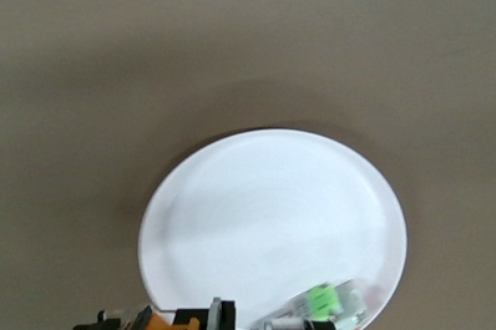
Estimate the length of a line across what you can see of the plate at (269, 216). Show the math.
Physical size: about 18.3 cm
Edges: (141, 229), (405, 229)
Size in the image = 405 - 141 = 264 px
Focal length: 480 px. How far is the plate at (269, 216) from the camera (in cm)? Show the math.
Depth = focal length * physical size / size in the image = 480 * 18.3 / 264 = 33.3 cm
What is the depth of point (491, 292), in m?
0.368
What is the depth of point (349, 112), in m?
0.320
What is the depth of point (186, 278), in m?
0.356
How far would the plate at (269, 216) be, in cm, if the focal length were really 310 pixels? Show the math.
Depth = focal length * physical size / size in the image = 310 * 18.3 / 264 = 21.5 cm
